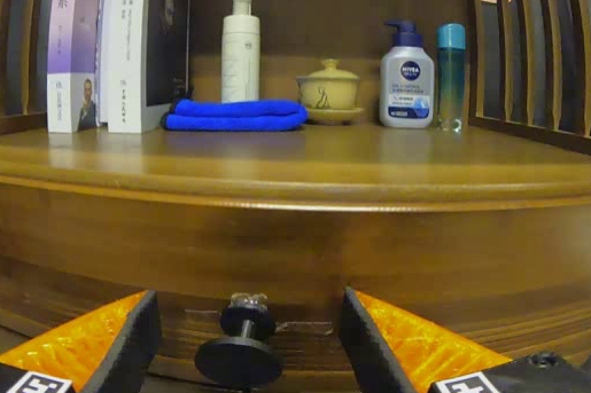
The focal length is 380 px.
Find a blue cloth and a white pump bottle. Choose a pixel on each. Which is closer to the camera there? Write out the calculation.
Blue cloth: pixel (247, 108), depth ≈ 35.0 cm
White pump bottle: pixel (242, 24), depth ≈ 39.2 cm
Comparison: 35.0 < 39.2
Closer: blue cloth
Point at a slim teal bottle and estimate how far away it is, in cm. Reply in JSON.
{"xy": [451, 33], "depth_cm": 37.2}
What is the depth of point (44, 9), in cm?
33.3
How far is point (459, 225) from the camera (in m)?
0.151
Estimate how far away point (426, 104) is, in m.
0.388
